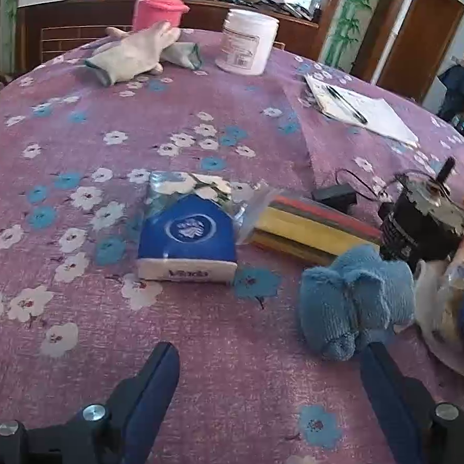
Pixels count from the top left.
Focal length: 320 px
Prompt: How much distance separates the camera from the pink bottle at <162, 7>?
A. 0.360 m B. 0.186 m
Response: A

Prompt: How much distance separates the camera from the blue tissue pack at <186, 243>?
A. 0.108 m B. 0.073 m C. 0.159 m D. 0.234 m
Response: C

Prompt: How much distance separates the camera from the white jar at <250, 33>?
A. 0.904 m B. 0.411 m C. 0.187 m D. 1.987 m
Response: B

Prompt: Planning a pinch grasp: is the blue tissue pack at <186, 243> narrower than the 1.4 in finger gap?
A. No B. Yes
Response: A

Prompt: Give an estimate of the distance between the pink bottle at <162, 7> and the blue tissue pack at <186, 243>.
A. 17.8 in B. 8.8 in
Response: A

